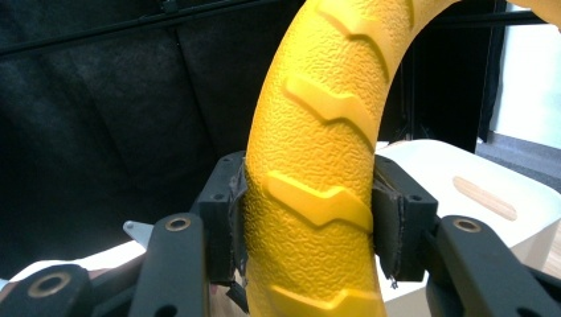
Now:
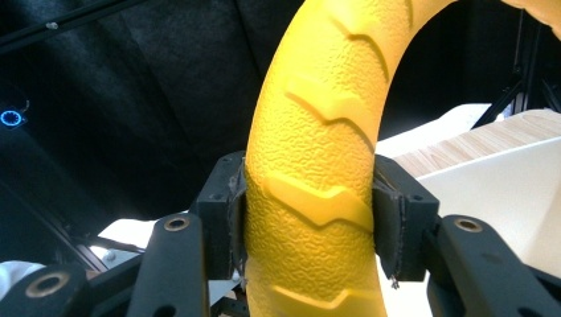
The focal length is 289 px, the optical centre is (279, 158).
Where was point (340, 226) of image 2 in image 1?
moved
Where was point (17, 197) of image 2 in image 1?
out of view
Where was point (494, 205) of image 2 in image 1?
hidden
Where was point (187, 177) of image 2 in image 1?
[124, 209]
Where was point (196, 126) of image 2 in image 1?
[137, 158]
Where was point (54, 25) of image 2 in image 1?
out of view
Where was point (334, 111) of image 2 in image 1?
moved
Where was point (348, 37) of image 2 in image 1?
moved
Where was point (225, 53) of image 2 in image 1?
[169, 92]
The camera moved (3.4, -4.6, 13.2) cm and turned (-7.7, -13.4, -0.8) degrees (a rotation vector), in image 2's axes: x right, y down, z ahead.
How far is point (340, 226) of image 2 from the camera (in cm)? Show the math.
Match in image 1: it moved, so can't triangulate
Depth by eye ≈ 7.6 cm
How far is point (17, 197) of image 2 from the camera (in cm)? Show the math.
Match in image 1: out of view, so can't triangulate
Depth by eye ≈ 104.8 cm
